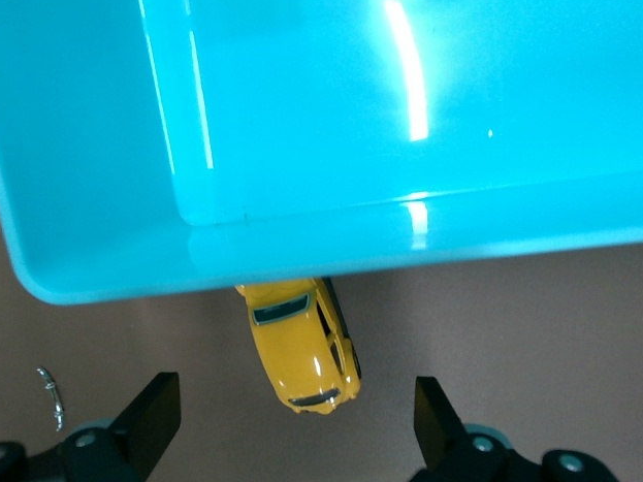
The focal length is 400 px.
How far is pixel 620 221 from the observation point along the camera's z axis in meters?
0.121

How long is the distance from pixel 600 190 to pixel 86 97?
0.222 m

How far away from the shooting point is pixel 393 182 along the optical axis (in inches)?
8.20

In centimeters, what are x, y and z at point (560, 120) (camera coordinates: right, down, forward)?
(11.9, -6.0, 19.7)

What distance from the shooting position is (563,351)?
220 mm

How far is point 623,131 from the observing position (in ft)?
0.640

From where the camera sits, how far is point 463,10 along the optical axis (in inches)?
7.64

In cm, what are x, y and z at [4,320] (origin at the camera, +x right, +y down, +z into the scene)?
(-19.6, 4.9, 24.5)

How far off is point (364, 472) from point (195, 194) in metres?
0.195

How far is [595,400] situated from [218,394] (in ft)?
0.719

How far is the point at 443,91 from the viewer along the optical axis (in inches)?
7.88

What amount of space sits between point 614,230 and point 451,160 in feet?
0.332

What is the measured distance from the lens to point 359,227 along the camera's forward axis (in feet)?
0.545

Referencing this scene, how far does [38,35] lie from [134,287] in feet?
0.315

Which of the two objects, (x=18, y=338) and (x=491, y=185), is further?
(x=18, y=338)

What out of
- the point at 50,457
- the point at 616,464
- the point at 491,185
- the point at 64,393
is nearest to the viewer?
the point at 50,457

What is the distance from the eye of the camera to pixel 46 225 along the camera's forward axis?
133mm

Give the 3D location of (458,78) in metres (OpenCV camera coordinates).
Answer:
(0.068, -0.081, 0.199)

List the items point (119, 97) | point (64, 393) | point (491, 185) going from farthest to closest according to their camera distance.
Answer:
point (64, 393) > point (491, 185) > point (119, 97)

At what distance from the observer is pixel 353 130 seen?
0.207 metres

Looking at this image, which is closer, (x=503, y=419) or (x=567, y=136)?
(x=567, y=136)

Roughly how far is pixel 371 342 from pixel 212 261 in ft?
0.396

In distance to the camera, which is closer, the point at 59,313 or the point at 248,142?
the point at 248,142
